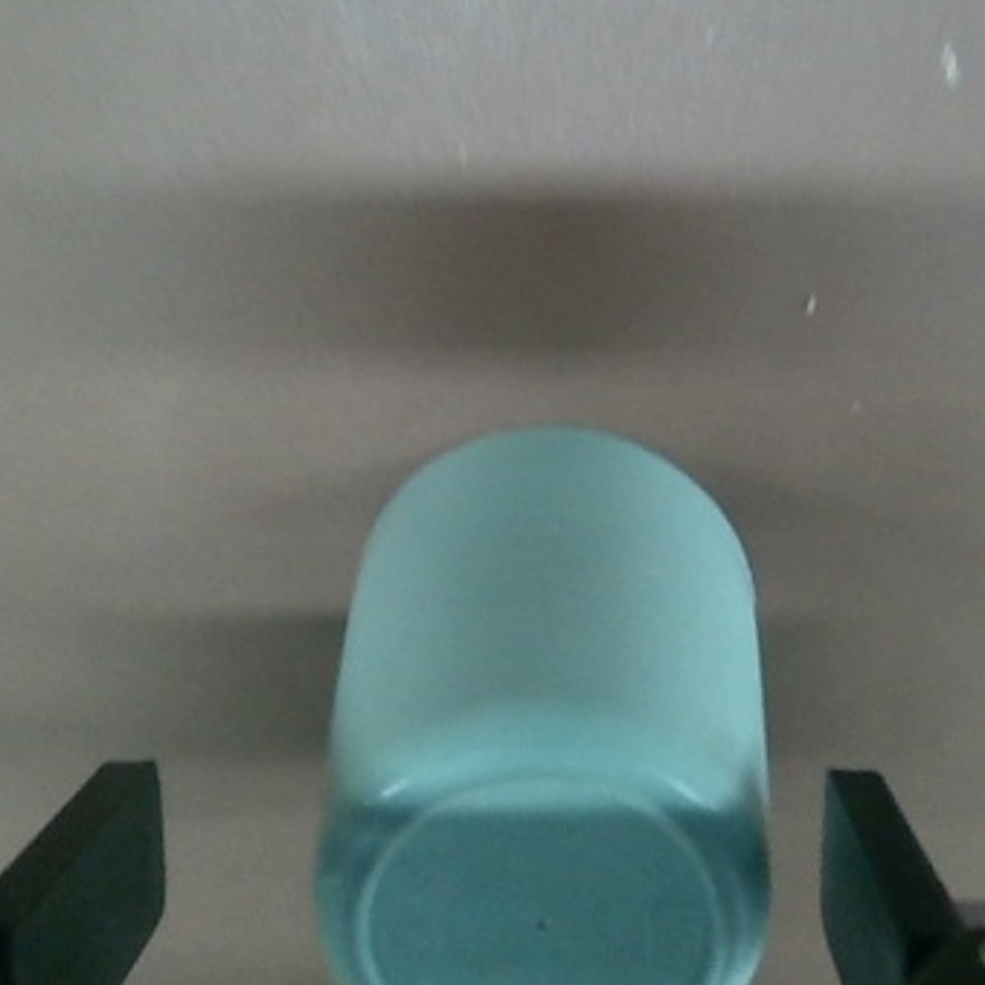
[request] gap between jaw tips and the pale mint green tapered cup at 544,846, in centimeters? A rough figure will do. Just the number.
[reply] 4
